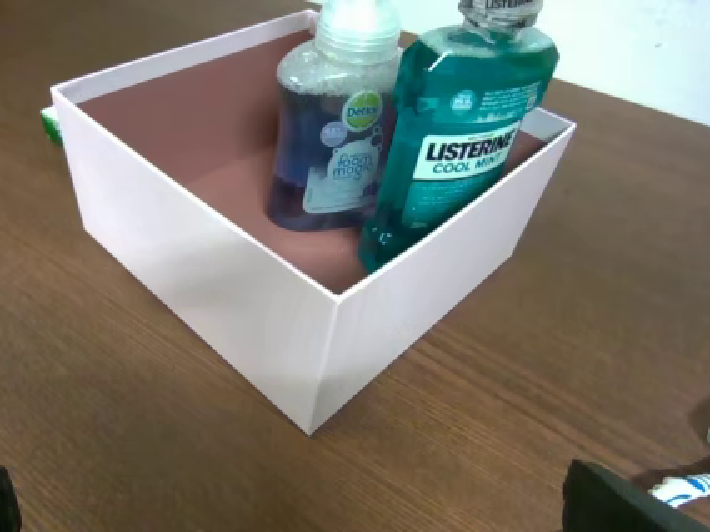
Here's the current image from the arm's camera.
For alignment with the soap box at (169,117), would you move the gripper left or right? left
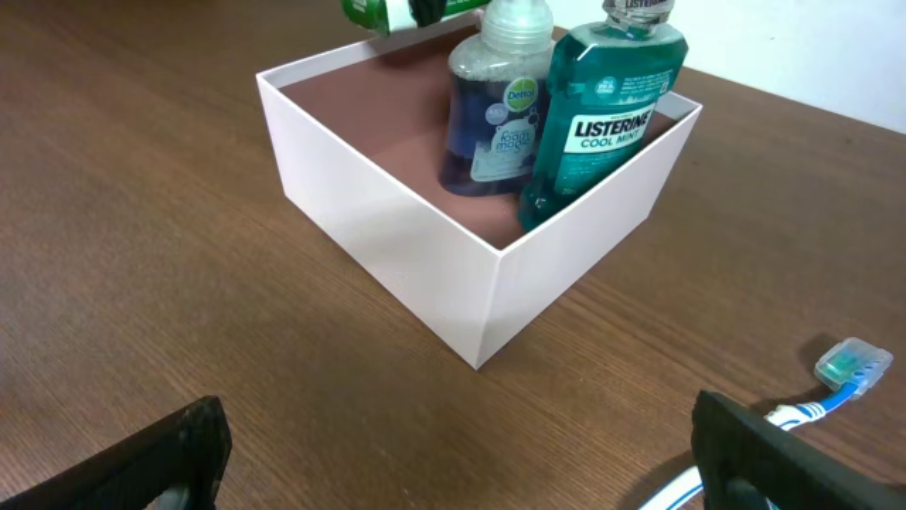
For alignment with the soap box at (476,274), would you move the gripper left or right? right
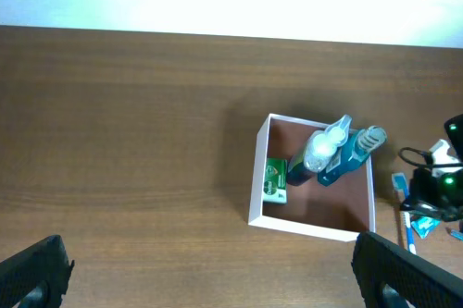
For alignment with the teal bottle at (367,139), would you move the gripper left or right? right
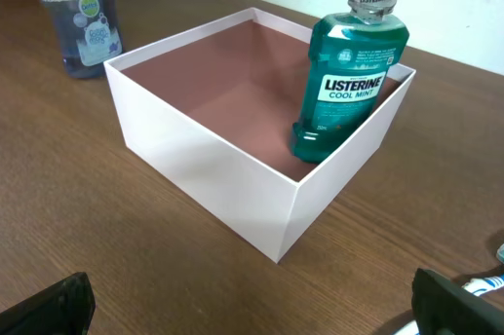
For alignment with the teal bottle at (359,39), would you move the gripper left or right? right
